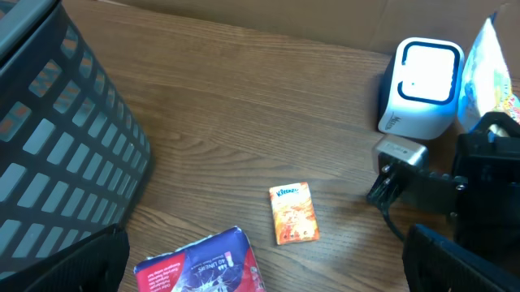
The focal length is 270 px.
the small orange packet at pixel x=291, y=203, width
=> 0.052 m
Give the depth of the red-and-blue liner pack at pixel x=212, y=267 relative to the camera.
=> 0.292 m
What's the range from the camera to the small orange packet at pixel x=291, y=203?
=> 0.343 m
